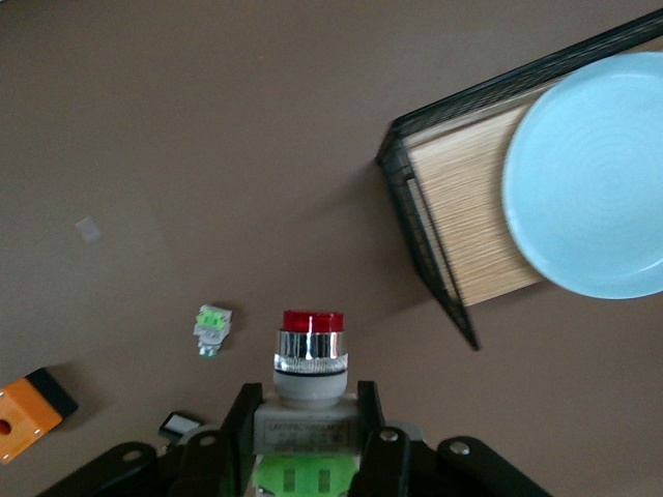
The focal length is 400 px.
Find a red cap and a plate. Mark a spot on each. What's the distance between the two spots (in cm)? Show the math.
Red cap: pixel (300, 321), depth ≈ 15.1 cm
Plate: pixel (583, 176), depth ≈ 31.3 cm
Gap across the image ≈ 22.6 cm
Depth gap = 31.3 - 15.1 = 16.2 cm
Distance = √(gap across the image² + depth gap²) = √(22.6² + 16.2²) = 27.8 cm
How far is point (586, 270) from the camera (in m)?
0.319
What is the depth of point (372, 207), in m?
0.495
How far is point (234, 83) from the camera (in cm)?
48.1
